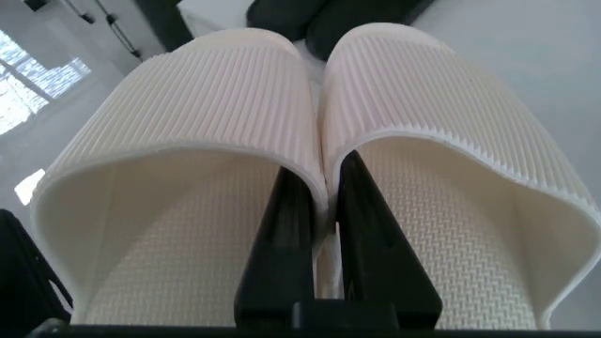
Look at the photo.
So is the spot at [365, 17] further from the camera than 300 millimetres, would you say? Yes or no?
Yes.

